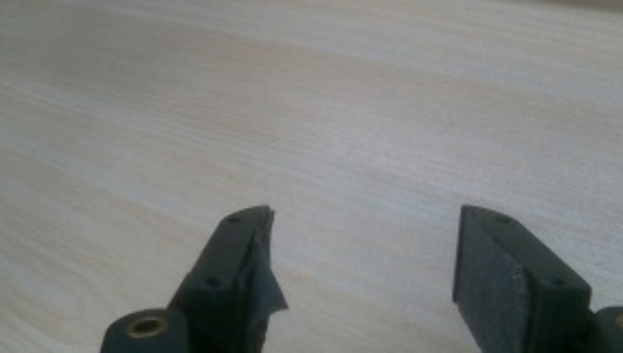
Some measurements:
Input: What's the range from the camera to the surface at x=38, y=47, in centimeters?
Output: Seen from the camera, the surface at x=38, y=47 lies at a depth of 25.5 centimeters.
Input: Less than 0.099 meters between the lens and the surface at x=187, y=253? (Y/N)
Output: N.
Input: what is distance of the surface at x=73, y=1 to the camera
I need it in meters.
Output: Seen from the camera, the surface at x=73, y=1 lies at a depth of 0.258 meters.
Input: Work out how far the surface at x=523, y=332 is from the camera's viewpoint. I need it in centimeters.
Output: The estimated depth of the surface at x=523, y=332 from the camera is 7.1 centimeters.
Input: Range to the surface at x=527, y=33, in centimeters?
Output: The distance between the lens and the surface at x=527, y=33 is 16.2 centimeters.
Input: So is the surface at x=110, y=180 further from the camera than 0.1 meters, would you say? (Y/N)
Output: Y.
